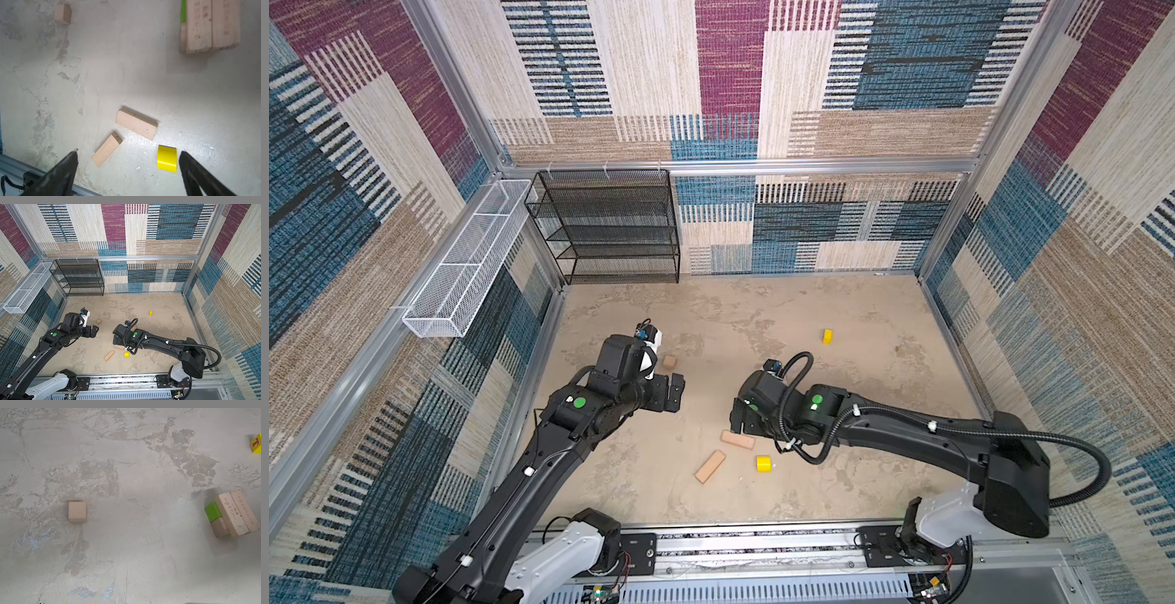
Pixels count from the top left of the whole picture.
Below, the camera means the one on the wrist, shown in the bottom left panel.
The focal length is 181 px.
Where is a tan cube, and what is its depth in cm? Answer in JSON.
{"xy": [78, 511], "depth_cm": 31.1}
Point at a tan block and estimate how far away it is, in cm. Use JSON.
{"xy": [219, 527], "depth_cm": 33.4}
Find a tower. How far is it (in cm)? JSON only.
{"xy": [231, 517], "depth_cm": 31.4}
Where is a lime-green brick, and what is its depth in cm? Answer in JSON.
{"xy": [213, 511], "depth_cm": 34.2}
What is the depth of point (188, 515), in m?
0.36
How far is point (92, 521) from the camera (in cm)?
32.9
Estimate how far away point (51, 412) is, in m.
0.40
